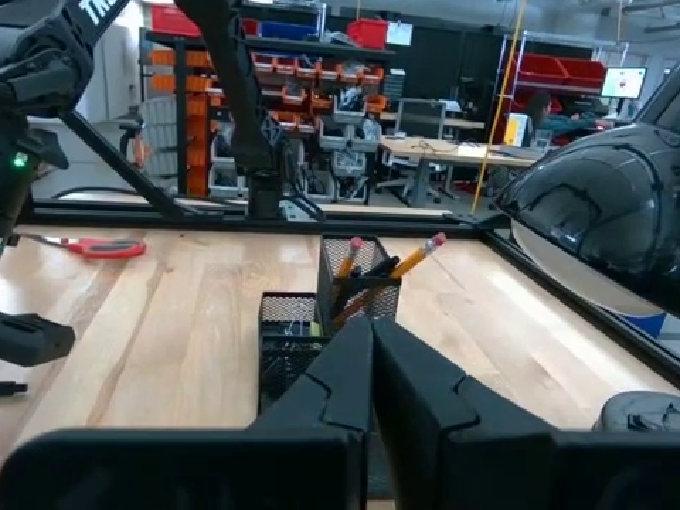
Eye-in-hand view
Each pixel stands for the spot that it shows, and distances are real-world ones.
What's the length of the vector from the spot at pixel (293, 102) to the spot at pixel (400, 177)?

About 179.6 cm apart.

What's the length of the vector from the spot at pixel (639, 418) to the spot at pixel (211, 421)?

About 30.8 cm apart.

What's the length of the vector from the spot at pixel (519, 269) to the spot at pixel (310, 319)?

About 38.0 cm apart.

